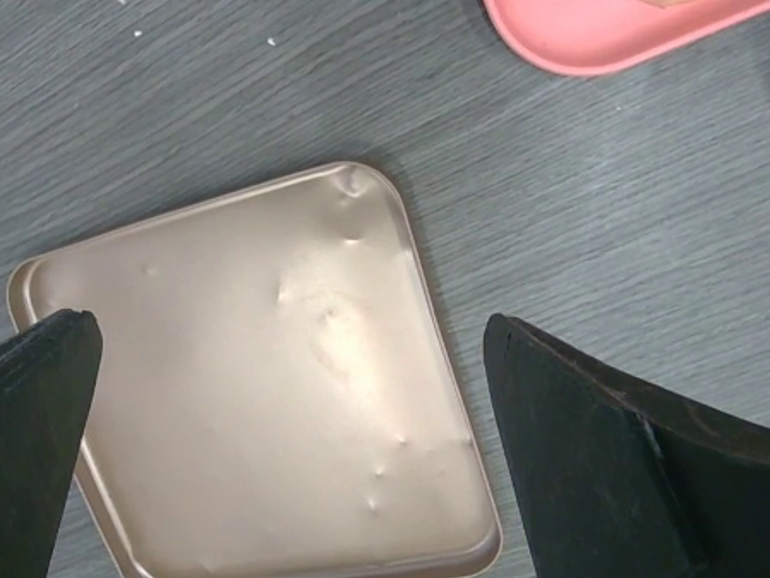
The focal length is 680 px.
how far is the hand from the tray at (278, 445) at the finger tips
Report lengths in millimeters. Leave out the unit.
168
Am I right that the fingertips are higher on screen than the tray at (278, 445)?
yes
